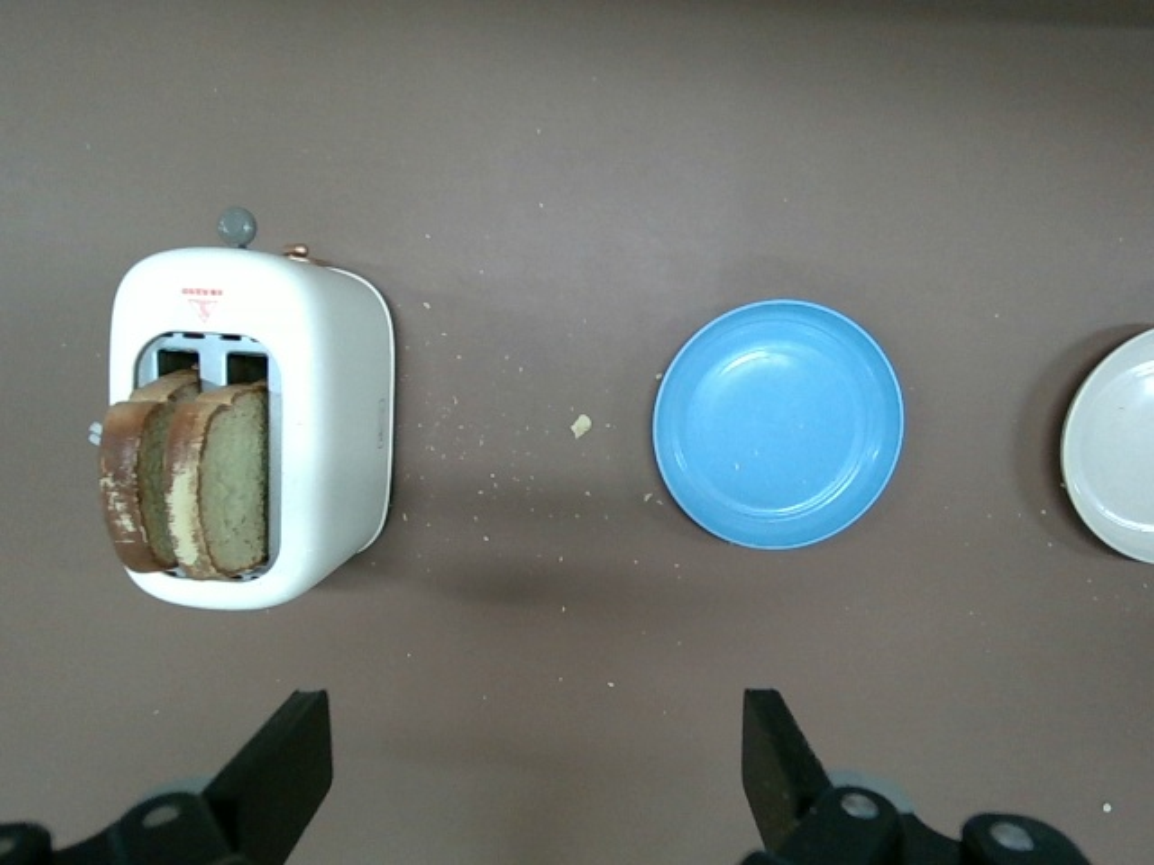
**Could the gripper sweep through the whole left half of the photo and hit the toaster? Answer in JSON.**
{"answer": "yes"}

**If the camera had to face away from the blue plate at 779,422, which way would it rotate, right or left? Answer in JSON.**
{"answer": "left"}

